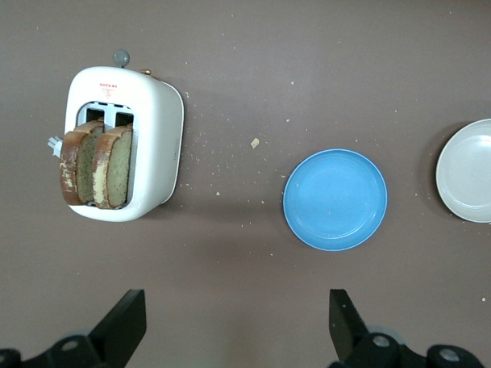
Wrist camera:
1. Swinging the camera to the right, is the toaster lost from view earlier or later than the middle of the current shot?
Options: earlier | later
earlier
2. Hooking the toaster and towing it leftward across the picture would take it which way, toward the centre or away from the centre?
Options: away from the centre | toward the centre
away from the centre
